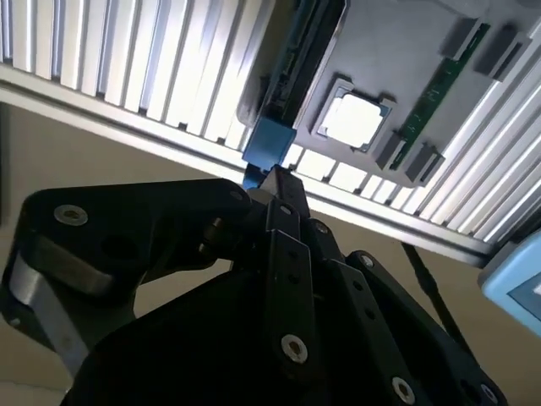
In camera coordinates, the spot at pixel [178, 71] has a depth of 31.1 centimetres.
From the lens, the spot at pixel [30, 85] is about 32.1 centimetres away.
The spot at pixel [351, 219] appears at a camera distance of 38.7 centimetres.
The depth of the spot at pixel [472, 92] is 30.1 centimetres.
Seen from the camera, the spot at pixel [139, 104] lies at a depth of 32.9 centimetres.
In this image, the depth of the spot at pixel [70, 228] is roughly 7.1 centimetres.
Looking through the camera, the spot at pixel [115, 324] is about 6.8 centimetres away.
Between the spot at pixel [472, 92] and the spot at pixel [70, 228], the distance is 34.0 centimetres.
